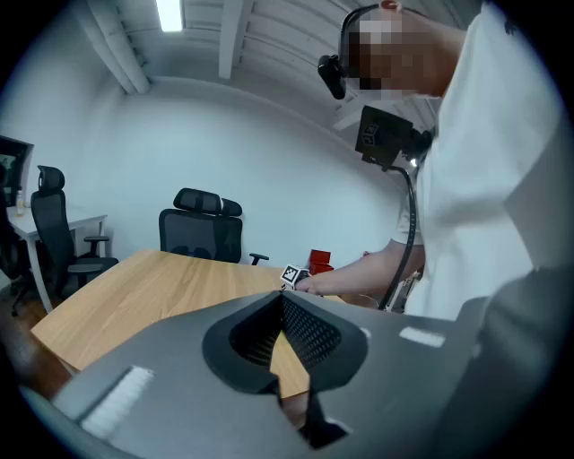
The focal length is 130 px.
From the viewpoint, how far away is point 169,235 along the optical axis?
0.851m
